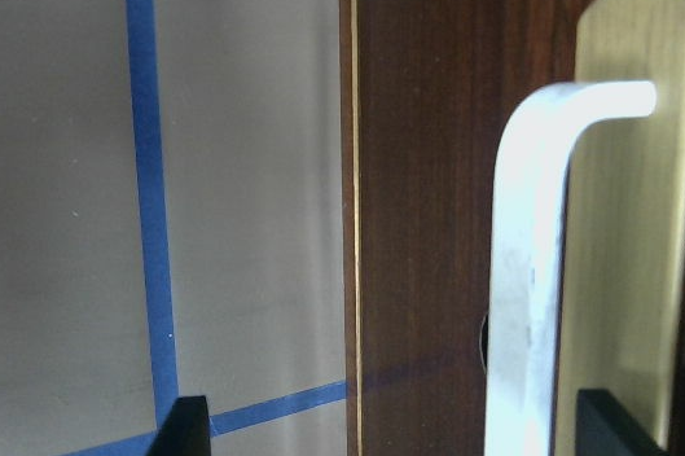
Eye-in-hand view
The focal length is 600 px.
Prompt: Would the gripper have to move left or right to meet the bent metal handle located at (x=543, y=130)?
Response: right

